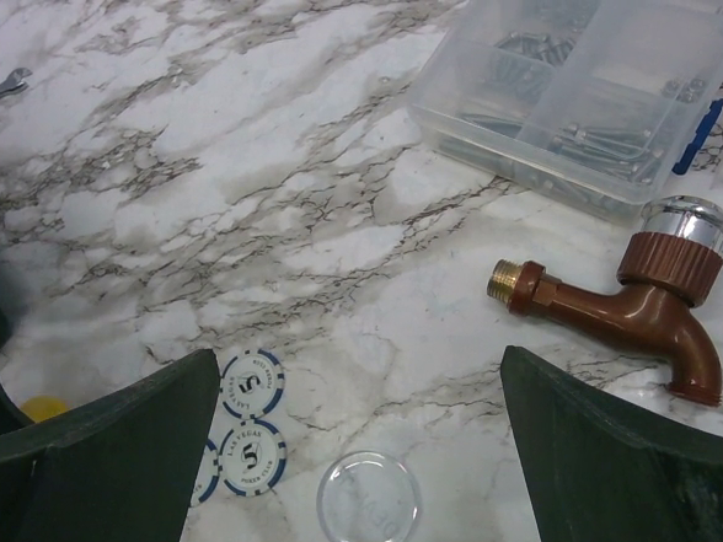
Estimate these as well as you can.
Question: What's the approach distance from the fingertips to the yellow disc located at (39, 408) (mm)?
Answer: 65 mm

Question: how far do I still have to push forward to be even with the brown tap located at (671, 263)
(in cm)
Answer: 5.8 cm

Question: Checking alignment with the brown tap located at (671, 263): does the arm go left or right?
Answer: right

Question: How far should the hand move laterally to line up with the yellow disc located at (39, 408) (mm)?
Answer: 213 mm left

